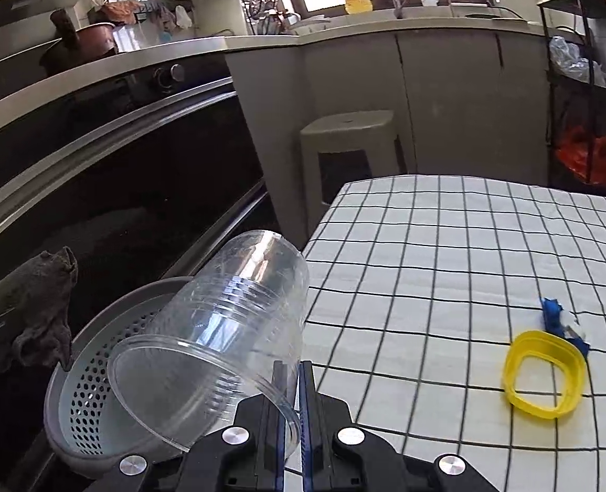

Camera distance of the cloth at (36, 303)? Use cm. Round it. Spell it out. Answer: seventeen centimetres
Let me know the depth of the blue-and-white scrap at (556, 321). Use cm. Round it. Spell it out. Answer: twenty-one centimetres
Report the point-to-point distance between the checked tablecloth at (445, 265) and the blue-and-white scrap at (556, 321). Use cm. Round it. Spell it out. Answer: fourteen centimetres
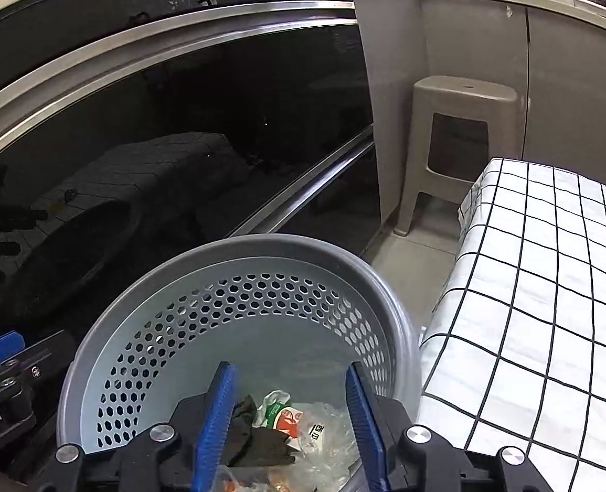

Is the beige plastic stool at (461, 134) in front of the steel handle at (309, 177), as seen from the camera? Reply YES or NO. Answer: NO
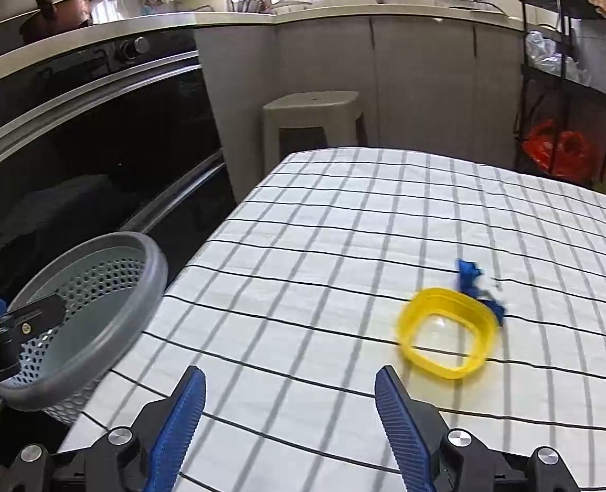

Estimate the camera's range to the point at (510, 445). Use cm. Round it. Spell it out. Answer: fourteen centimetres
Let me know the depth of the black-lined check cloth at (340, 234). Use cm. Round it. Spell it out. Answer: thirty-five centimetres
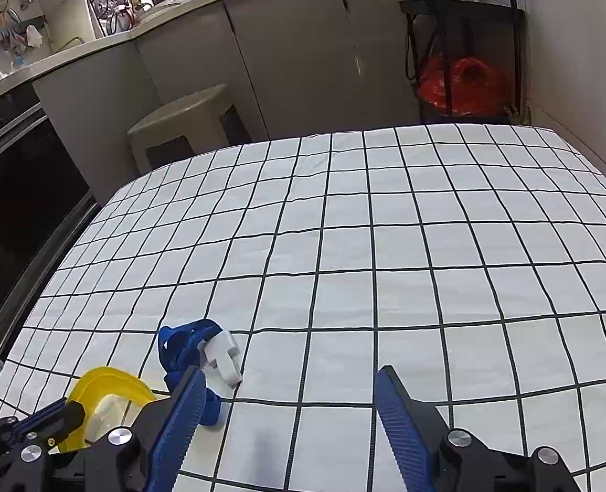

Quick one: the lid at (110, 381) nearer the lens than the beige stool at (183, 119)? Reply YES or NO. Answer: YES
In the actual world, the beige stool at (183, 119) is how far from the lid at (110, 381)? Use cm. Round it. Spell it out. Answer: seventy-five centimetres
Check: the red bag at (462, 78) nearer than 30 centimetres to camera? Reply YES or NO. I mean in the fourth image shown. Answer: NO
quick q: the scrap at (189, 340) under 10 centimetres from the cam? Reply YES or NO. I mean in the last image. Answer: NO
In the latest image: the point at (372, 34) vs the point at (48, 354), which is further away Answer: the point at (372, 34)
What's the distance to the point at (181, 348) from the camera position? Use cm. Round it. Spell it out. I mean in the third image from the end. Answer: thirty-one centimetres
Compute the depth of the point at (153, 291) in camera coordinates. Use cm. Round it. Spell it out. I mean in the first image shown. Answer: forty centimetres
